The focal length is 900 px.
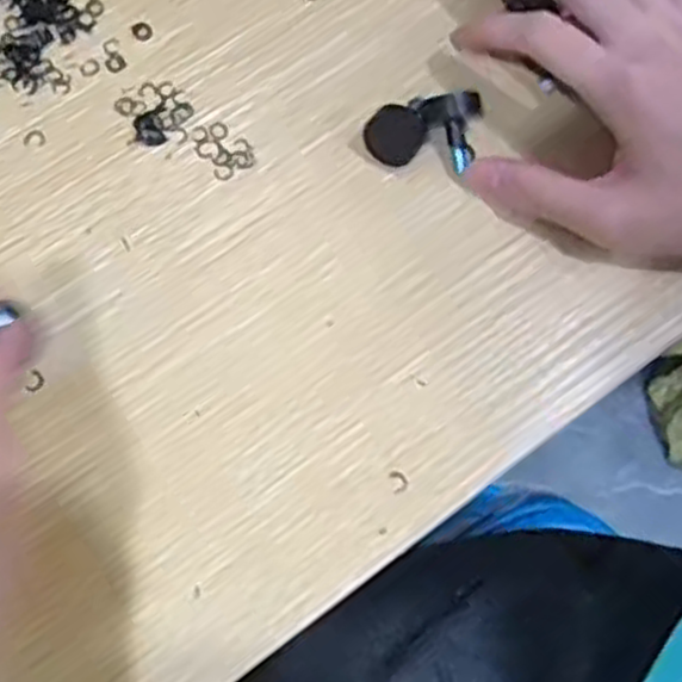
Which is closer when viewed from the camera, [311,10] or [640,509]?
[311,10]

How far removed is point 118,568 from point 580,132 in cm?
26.3

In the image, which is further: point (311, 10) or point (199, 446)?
point (311, 10)

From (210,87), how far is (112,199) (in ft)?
0.22

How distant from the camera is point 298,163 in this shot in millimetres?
391

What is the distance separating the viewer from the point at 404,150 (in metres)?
0.38

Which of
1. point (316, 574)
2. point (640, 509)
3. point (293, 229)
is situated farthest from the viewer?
point (640, 509)

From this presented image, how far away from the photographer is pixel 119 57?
1.332ft

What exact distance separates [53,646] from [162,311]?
13.3cm

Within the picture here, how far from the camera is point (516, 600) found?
19.58 inches

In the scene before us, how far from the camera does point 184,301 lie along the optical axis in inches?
14.68

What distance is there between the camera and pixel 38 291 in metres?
0.38

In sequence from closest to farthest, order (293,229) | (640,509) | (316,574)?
(316,574)
(293,229)
(640,509)

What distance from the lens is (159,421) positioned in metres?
0.36

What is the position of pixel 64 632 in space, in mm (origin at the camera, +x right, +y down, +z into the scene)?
(-103, 108, 340)

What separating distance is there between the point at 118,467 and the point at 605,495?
84.4 centimetres

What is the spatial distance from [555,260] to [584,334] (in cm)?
3.4

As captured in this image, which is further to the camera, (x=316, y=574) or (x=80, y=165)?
(x=80, y=165)

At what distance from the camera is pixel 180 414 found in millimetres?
361

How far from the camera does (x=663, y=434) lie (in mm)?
1106

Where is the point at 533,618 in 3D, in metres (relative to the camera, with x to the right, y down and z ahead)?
(0.102, 0.147, 0.494)

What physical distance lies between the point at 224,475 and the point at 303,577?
0.160 feet

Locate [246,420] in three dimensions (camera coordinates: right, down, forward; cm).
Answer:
(-3.8, 3.1, 35.9)
